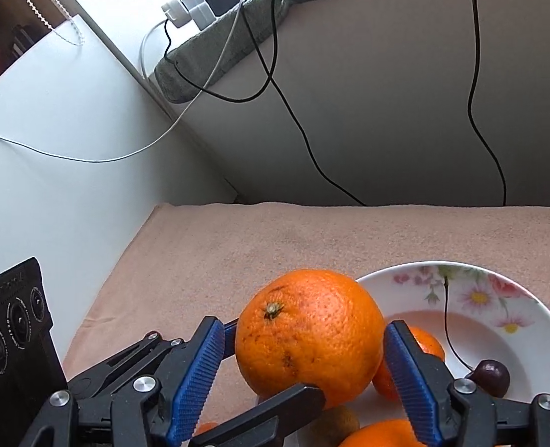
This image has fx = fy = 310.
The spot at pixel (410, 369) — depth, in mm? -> 80
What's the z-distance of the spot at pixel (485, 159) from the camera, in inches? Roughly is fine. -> 11
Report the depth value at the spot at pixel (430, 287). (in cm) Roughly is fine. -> 15
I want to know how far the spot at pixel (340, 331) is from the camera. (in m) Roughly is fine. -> 0.10
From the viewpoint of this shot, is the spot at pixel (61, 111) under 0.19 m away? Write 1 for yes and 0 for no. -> 0
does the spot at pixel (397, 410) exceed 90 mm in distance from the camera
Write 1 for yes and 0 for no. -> 1
